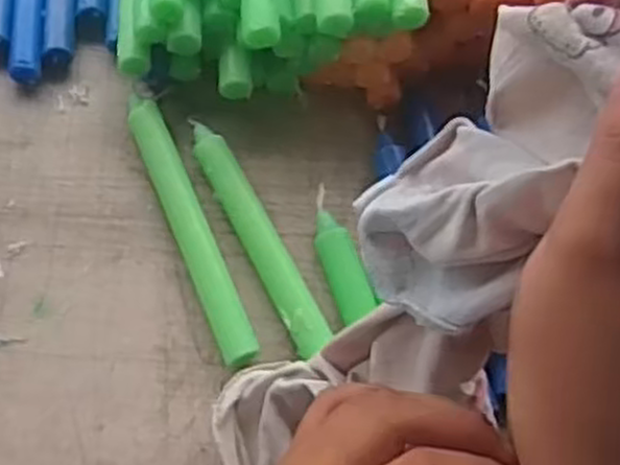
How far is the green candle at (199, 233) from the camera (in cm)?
44.7
